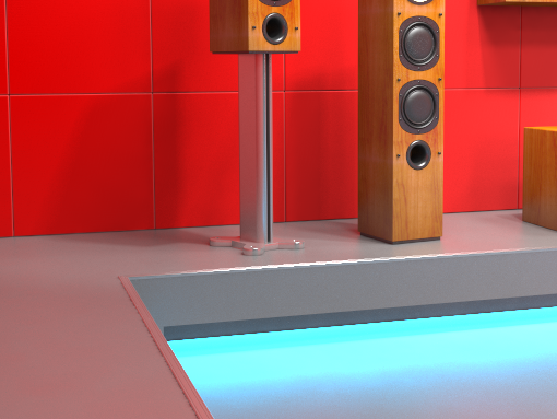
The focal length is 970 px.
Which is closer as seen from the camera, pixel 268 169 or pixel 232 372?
pixel 232 372

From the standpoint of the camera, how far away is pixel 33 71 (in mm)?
3383

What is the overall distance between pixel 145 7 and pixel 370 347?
4.79 ft

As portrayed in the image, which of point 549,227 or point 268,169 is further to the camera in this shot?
point 549,227

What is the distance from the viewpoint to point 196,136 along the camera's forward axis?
357 centimetres

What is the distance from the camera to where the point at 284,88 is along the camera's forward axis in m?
3.65

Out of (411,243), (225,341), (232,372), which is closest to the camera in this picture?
(232,372)

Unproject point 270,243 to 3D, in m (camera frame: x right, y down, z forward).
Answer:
(-0.03, 0.11, 3.16)

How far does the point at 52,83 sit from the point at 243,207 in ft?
2.71

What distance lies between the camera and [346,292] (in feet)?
9.74

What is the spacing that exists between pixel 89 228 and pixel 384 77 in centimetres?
120

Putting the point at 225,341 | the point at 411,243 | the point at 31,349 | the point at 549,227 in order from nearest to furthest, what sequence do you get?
the point at 31,349
the point at 225,341
the point at 411,243
the point at 549,227

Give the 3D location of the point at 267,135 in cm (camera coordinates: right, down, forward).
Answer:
(-4, -24, 314)

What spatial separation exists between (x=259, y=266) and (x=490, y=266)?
0.76 m

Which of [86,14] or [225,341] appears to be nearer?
[225,341]

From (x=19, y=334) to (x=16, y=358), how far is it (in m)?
0.19

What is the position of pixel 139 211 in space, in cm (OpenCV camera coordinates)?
(-51, 1, 356)

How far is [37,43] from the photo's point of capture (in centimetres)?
337

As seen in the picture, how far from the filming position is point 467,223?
3651mm

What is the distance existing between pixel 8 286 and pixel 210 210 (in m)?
1.08

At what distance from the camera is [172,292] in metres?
2.82

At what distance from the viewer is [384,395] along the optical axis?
8.28ft

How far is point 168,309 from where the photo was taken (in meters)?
2.82
